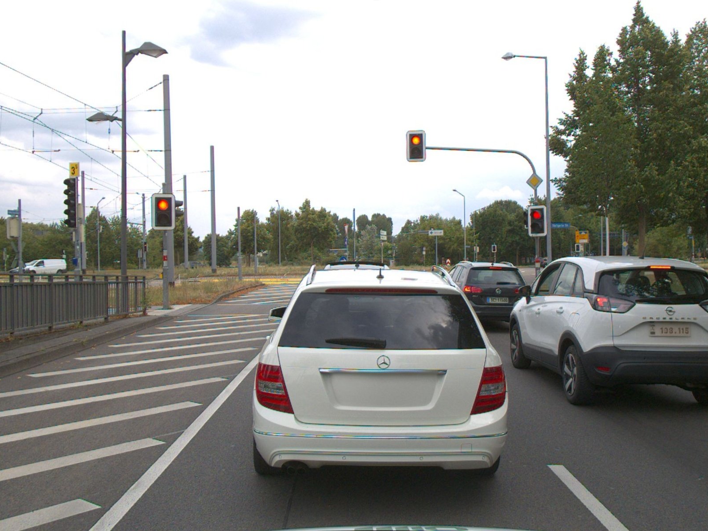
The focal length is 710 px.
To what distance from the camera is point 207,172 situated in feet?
165

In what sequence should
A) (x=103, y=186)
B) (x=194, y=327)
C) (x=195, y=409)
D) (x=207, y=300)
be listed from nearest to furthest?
(x=195, y=409) < (x=194, y=327) < (x=103, y=186) < (x=207, y=300)

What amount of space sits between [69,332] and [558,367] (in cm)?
859

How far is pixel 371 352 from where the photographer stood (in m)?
4.30

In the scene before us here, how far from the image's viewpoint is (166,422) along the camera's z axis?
6.79m

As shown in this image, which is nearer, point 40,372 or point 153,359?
point 40,372

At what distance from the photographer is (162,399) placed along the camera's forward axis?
25.8ft

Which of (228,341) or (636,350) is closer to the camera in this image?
(636,350)

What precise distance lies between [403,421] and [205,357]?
7.35 meters

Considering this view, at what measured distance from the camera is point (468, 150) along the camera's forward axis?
79.5ft

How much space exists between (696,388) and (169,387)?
6002 mm

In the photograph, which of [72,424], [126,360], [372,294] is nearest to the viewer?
[372,294]

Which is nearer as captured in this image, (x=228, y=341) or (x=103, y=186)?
(x=228, y=341)

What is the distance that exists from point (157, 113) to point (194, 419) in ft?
82.7

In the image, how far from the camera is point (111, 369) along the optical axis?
9.96m

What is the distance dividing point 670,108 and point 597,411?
1081 inches

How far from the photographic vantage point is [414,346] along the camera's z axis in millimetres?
4267

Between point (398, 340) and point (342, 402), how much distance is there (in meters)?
0.49

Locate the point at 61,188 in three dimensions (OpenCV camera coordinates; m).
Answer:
(-8.33, -2.08, 20.55)

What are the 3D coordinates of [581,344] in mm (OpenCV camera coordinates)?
(2439, 802, 7605)

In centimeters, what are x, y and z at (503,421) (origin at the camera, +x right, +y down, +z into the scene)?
(90, 90, 430)

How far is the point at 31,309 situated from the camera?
11.6 meters

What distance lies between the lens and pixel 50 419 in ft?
22.7
